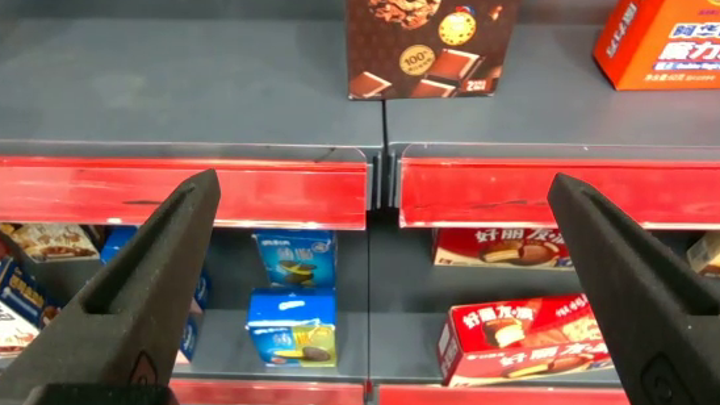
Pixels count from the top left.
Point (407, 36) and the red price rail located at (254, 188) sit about twelve centimetres from each other.
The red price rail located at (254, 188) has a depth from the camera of twenty-four centimetres.
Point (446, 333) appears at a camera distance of fifty-one centimetres.
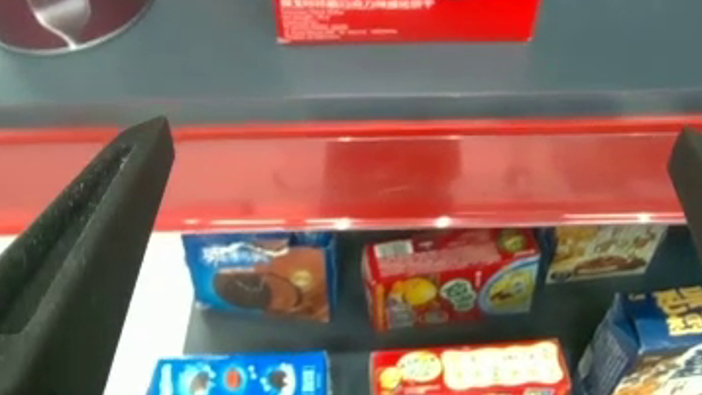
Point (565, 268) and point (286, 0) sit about forty-five centimetres from each other.
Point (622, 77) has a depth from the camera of twenty-three centimetres.
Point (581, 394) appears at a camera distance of fifty-two centimetres.
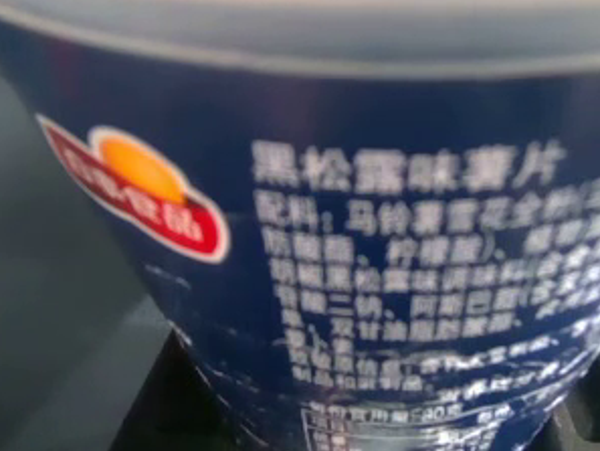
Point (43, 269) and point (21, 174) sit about six centimetres from each other.
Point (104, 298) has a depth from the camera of twenty-eight centimetres.
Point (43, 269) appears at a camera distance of twenty-nine centimetres.
